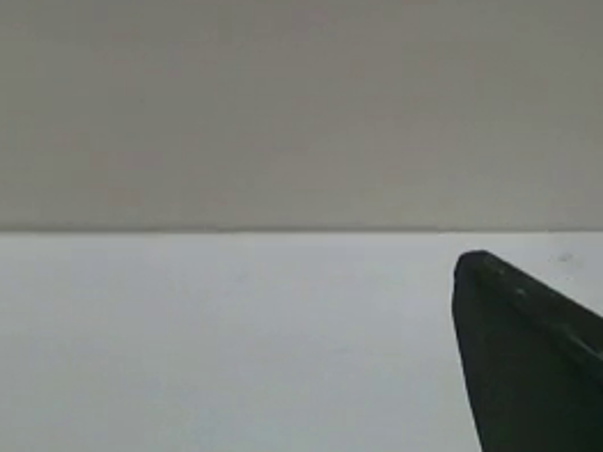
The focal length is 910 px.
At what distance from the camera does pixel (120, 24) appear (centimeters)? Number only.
44
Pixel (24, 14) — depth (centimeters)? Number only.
43
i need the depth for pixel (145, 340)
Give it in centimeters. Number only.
56
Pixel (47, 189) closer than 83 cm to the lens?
yes
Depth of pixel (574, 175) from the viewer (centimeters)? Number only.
58
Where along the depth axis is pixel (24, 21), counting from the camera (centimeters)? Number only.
43
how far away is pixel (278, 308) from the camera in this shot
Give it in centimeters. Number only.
58
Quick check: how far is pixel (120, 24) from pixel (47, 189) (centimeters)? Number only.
16
